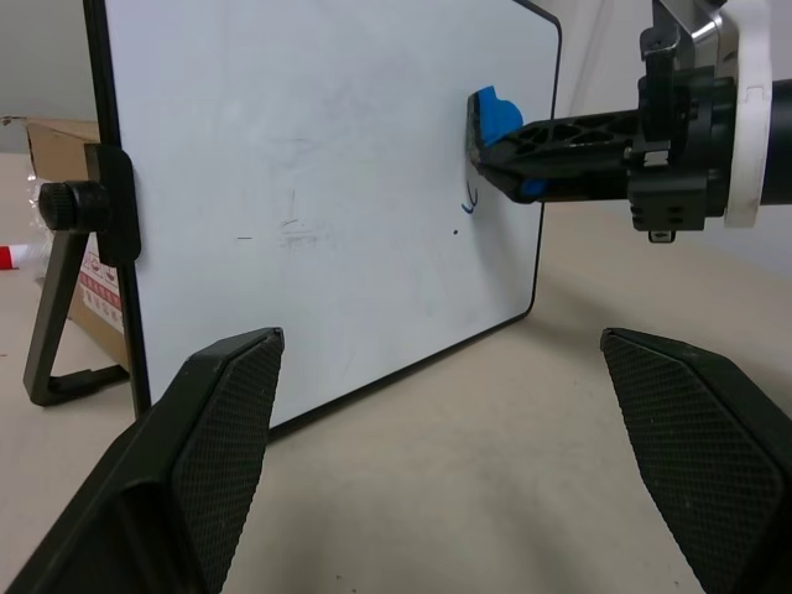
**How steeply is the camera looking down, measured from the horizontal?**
~24°

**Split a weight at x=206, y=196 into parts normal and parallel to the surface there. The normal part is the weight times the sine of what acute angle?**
~10°

